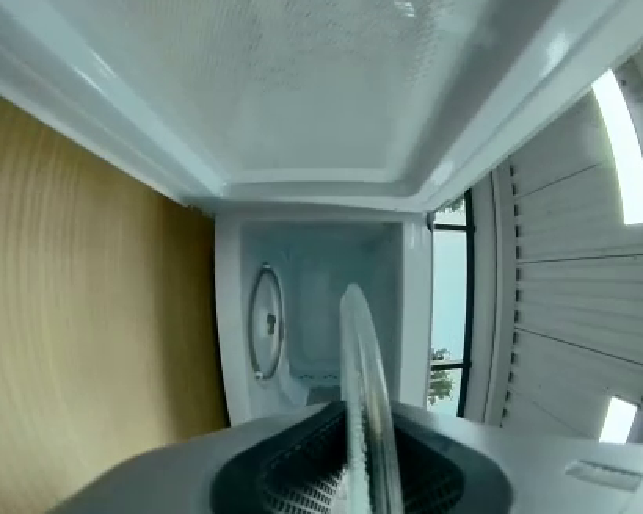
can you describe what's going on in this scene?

a wrist or handheld camera is looking into an open white appliance that looks like a microwave, with a clear round disc held in front of it. the view is turned sideways, with a wood-look surface on the left and a window, white ceiling and bright lights on the right.

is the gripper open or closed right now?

it looks closed on the edge of a clear round plate.

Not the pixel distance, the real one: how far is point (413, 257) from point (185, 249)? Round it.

About 0.24m.

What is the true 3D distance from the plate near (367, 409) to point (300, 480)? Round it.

Approximately 0.04m.

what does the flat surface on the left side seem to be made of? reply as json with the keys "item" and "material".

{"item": "flat surface on the left", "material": "wood or wood-look laminate"}

